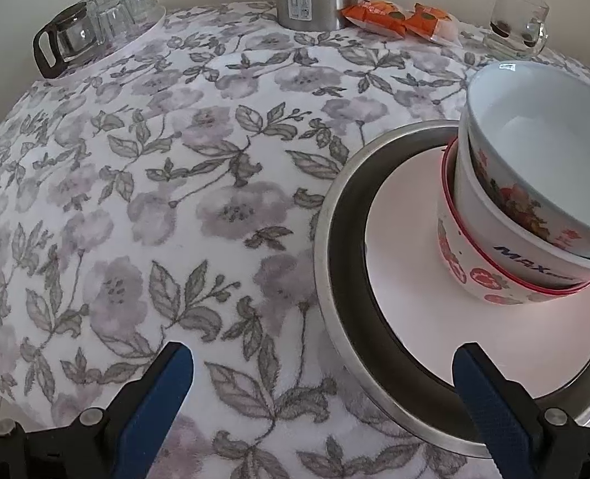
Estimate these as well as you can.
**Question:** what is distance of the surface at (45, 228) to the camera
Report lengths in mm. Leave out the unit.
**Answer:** 292

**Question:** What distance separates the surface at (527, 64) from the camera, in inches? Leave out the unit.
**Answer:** 5.2

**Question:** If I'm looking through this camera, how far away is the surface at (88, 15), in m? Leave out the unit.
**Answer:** 0.424

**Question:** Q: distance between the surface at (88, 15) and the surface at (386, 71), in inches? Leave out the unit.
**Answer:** 20.8

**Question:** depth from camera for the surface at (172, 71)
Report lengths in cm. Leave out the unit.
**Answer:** 40.8

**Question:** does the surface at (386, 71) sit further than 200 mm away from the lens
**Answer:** Yes

